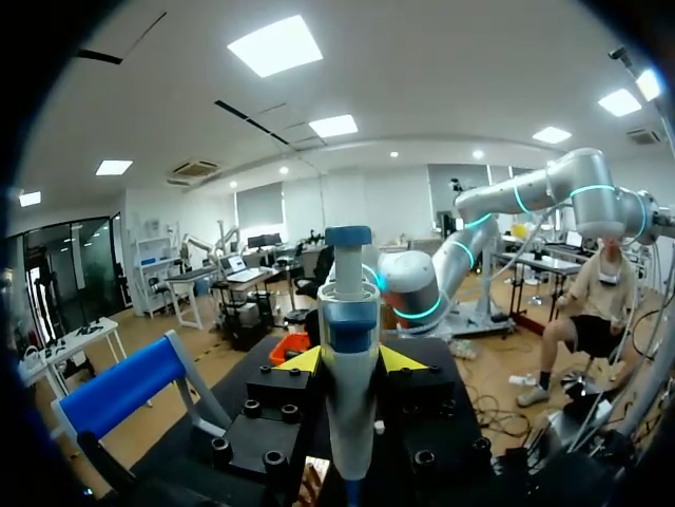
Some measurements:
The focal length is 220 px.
how far away is the point at (459, 391) from the camera in this shot
In m, please. A rough figure will do.

0.4 meters

In this picture, how far from the camera is the point at (437, 342) (m)? A rough figure will do.

0.7 meters

Depth of the point at (272, 305) from the viewer (m)? A rough figure will do.

3.0 meters

What depth would a depth sensor at the camera report for the point at (251, 189) (m)? A rough figure will do.

5.6 meters

What is the true 3D distance from the point at (267, 114) to the point at (459, 391) (m)? A rough figure will do.

3.0 meters

Camera-to-point at (267, 114) range (m)? A rough figure will do.

2.1 meters

Am I right that the point at (280, 326) is closer to the camera than the point at (463, 406), or not?

no

